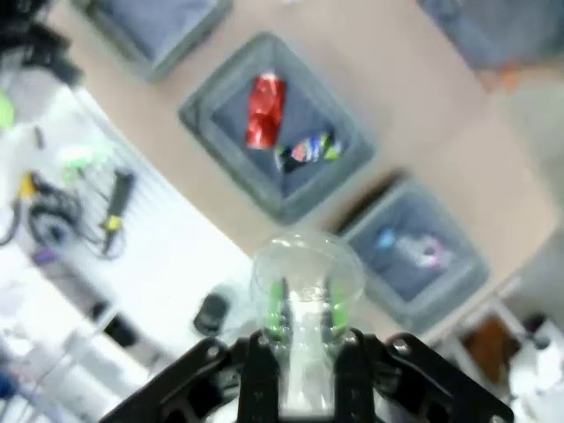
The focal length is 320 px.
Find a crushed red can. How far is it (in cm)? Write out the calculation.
Position in the image: (267, 96)
Edges: (248, 108), (282, 113)
Size in the image = √((282 - 248)² + (113 - 108)²) = 34 px
Physical size ≈ 5.9 cm
Depth = focal length × physical size / size in the image = 320 × 5.9 / 34 = 55.5 cm
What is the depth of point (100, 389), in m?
0.92
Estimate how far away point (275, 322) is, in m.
0.11
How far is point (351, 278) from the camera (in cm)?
12.4
